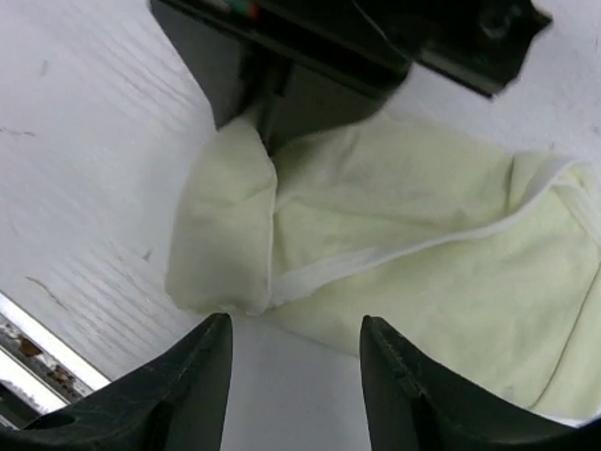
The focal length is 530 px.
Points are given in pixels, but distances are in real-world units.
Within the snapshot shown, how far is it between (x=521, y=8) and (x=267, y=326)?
0.13 m

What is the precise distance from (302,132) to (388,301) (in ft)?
0.25

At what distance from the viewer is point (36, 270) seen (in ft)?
0.58

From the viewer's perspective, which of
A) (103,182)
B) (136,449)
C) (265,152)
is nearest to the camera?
(136,449)

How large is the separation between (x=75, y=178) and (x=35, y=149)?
17mm

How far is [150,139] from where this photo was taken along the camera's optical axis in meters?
0.18

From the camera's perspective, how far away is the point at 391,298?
7.56 inches

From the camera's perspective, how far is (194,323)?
184mm

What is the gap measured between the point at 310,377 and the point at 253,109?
0.10m

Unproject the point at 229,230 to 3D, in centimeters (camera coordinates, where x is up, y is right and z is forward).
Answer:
(-0.2, -2.2, 16.1)

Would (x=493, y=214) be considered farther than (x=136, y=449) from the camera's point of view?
Yes

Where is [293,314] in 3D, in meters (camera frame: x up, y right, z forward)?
(-0.032, -0.003, 0.187)

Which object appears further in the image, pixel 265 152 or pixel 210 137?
pixel 210 137

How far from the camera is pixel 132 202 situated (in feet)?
0.60

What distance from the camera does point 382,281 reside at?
0.19 metres

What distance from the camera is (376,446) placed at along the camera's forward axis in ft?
0.37

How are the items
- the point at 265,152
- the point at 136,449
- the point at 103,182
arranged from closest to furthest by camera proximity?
the point at 136,449 → the point at 265,152 → the point at 103,182

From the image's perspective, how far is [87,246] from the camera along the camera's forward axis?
18.0cm

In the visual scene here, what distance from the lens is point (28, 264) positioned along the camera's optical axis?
17.7cm

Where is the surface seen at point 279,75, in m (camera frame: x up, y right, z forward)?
(0.034, -0.005, 0.119)

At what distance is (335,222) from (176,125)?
0.217ft

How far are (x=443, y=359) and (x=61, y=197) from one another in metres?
0.15

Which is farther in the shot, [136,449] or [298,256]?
[298,256]
